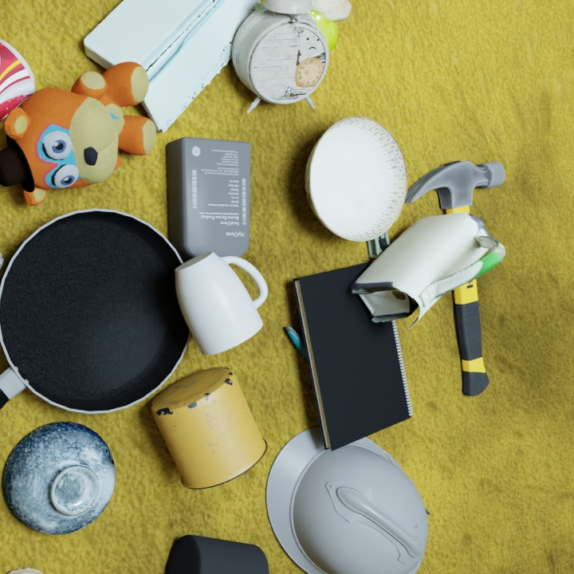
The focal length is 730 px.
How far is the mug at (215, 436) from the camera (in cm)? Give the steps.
Endpoints: (185, 376), (231, 480)
Physical span ≈ 12.2 cm
Span in the image = √((231 - 185)² + (480 - 376)²) = 114 px
Distance = focal length · physical span / span in the image = 730 · 12.2 / 114 = 78.1 cm
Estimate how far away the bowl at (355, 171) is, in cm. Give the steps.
Endpoints: (355, 116), (355, 241)
Physical span ≈ 15.0 cm
Span in the image = 241 - 116 = 125 px
Distance = focal length · physical span / span in the image = 730 · 15.0 / 125 = 87.6 cm
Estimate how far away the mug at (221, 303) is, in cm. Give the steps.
Endpoints: (211, 252), (211, 355)
Physical span ≈ 10.7 cm
Span in the image = 355 - 252 = 103 px
Distance = focal length · physical span / span in the image = 730 · 10.7 / 103 = 75.8 cm
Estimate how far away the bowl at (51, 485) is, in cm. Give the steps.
Endpoints: (2, 478), (115, 478)
Physical span ≈ 11.3 cm
Span in the image = 115 - 2 = 113 px
Distance = focal length · physical span / span in the image = 730 · 11.3 / 113 = 73.0 cm
